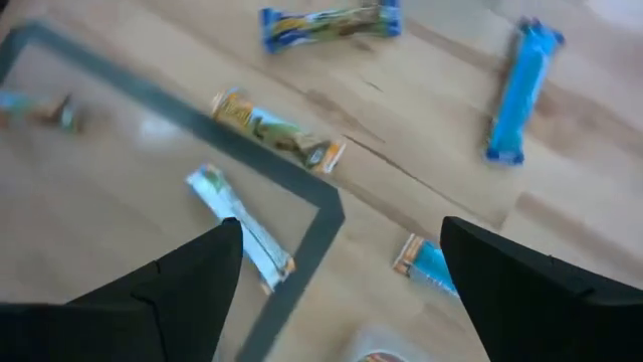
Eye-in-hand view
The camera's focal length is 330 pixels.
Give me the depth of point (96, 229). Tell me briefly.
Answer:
Roughly 0.334 meters from the viewpoint.
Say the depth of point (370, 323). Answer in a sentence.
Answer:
It's roughly 0.299 meters from the lens.
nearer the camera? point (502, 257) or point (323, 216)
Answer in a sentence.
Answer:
It's point (502, 257).
